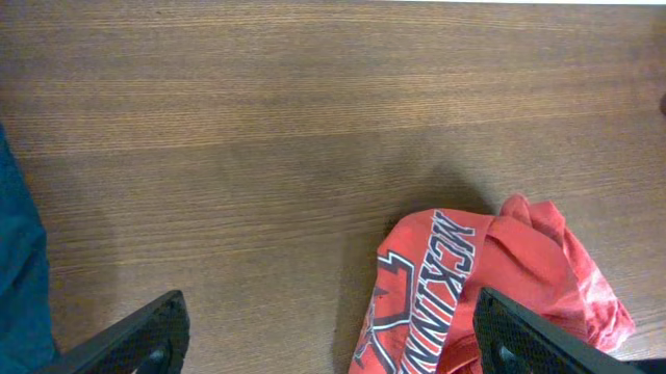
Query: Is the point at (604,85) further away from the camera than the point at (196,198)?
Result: yep
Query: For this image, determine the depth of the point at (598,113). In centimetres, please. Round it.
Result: 42
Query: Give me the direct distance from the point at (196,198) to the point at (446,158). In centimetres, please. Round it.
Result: 26
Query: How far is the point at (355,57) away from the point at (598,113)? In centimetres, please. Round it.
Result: 32
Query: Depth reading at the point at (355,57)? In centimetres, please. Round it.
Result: 36
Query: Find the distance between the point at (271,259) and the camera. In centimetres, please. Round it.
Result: 32
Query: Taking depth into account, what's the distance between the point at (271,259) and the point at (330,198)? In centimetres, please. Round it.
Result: 8
